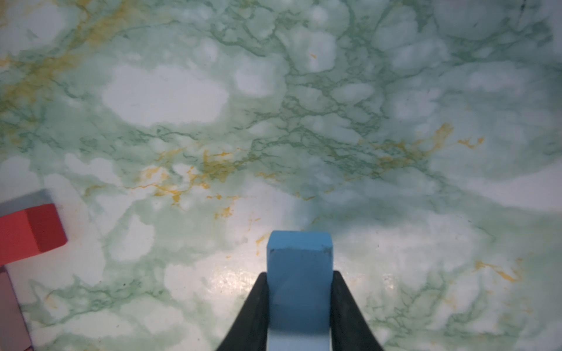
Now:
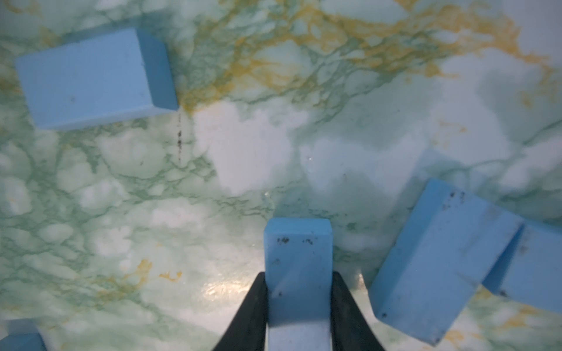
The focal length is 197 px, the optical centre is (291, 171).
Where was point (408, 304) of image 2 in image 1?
out of view
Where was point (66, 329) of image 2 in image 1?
[329, 203]
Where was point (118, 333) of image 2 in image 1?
[387, 208]
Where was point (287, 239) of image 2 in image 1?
moved
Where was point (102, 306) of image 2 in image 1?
[379, 179]
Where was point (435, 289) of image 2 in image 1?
out of view
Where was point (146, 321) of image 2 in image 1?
[424, 195]
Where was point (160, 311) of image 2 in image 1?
[443, 185]
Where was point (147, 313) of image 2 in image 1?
[427, 187]
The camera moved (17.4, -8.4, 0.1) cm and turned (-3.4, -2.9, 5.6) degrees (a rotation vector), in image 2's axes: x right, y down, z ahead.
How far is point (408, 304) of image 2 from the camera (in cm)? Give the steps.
Match in image 1: out of view, so can't triangulate
Estimated depth ≈ 8.0 cm
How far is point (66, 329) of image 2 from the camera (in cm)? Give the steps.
Match in image 1: (329, 203)
Lens distortion: small, but non-square pixels can throw off triangulation
Estimated depth ≈ 12.4 cm
